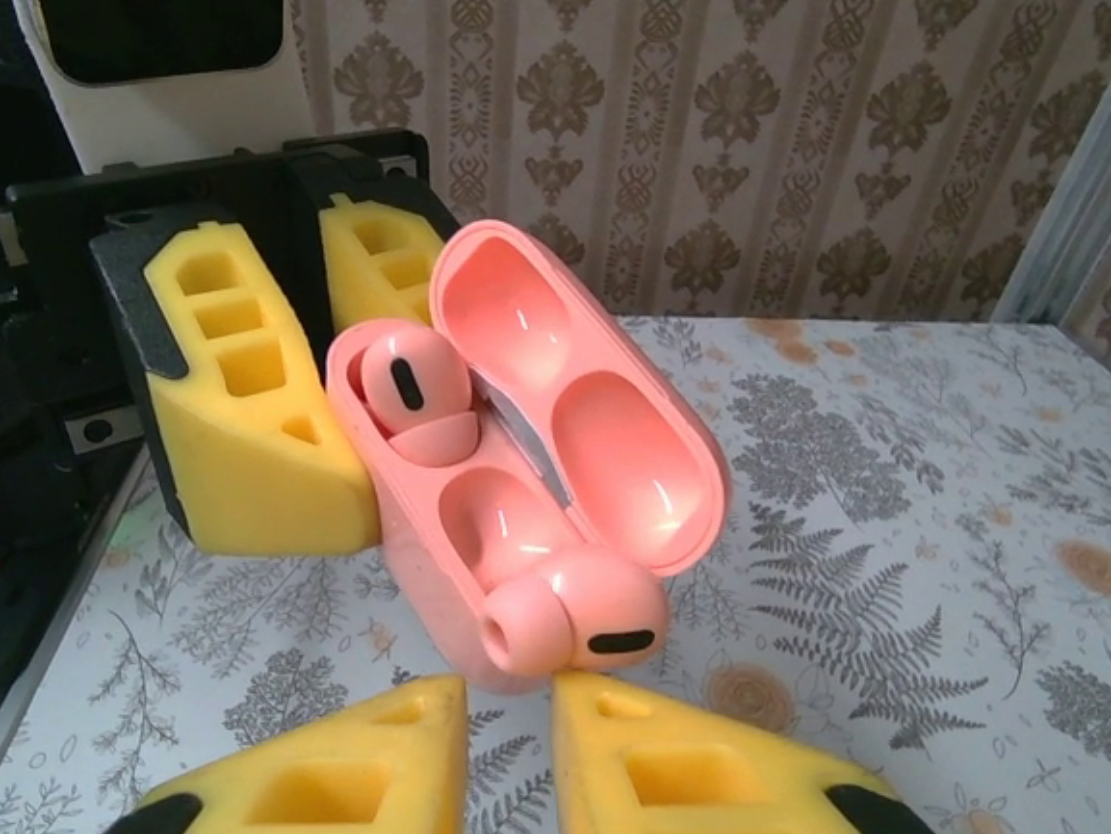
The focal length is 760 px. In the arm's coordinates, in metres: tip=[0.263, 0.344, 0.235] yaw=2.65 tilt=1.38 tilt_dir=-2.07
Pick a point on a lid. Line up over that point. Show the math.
Lid: at (638, 461)
Going straight down, the gripper lands at: (510, 707)
Offset right in the image ≈ 0.016 m
Offset up in the image ≈ 0.025 m
Image right, in the arm's axes = (cos(yaw), sin(yaw)) = (cos(2.65), sin(2.65)) = (-0.882, 0.472)
Image up, in the arm's axes = (-sin(yaw), cos(yaw)) = (-0.472, -0.882)
Move = offset right · image right + offset up · image up = 0.016 · (-0.882, 0.472) + 0.025 · (-0.472, -0.882) = (-0.026, -0.014) m
Target = tip + move = (0.263, 0.344) + (-0.026, -0.014) = (0.237, 0.330) m
Length of the move = √((-0.026)² + (-0.014)²) = 0.030 m
Already lined up (within 0.02 m)? 0.030 ≥ 0.02, so no
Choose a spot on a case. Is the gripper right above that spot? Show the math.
Case: at (530, 547)
Going straight down, the gripper lands at: (510, 707)
Offset right in the image ≈ 0.003 m
Offset up in the image ≈ 0.021 m
Image right, in the arm's axes = (cos(yaw), sin(yaw)) = (cos(2.65), sin(2.65)) = (-0.882, 0.472)
Image up, in the arm's axes = (-sin(yaw), cos(yaw)) = (-0.472, -0.882)
Move = offset right · image right + offset up · image up = 0.003 · (-0.882, 0.472) + 0.021 · (-0.472, -0.882) = (-0.013, -0.017) m
Target = tip + move = (0.263, 0.344) + (-0.013, -0.017) = (0.250, 0.327) m
Length of the move = √((-0.013)² + (-0.017)²) = 0.021 m
Lined up (within 0.02 m)? 0.021 ≥ 0.02, so no
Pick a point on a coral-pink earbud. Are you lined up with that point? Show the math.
Coral-pink earbud: at (414, 378)
Going straight down, the gripper lands at: (510, 707)
Offset right in the image ≈ -0.015 m
Offset up in the image ≈ 0.034 m
Image right, in the arm's axes = (cos(yaw), sin(yaw)) = (cos(2.65), sin(2.65)) = (-0.882, 0.472)
Image up, in the arm's axes = (-sin(yaw), cos(yaw)) = (-0.472, -0.882)
Move = offset right · image right + offset up · image up = -0.015 · (-0.882, 0.472) + 0.034 · (-0.472, -0.882) = (-0.003, -0.037) m
Target = tip + move = (0.263, 0.344) + (-0.003, -0.037) = (0.260, 0.307) m
Length of the move = √((-0.003)² + (-0.037)²) = 0.037 m
Lined up (within 0.02 m)? 0.037 ≥ 0.02, so no
